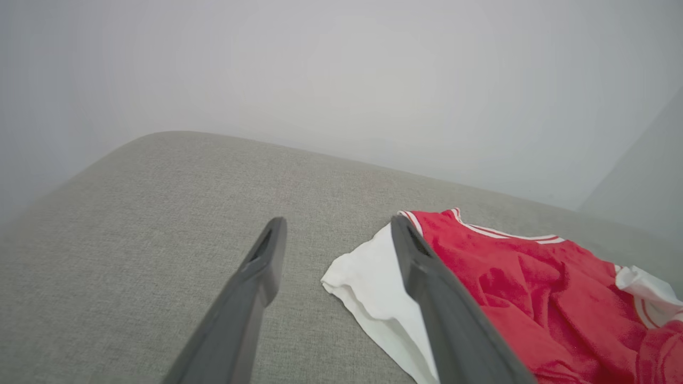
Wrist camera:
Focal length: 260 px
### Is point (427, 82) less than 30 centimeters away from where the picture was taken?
no

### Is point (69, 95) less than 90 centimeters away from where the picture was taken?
yes

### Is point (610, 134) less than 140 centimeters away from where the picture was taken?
yes

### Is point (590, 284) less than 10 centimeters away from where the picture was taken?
no

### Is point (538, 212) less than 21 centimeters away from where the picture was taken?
no

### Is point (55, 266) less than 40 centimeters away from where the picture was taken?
yes

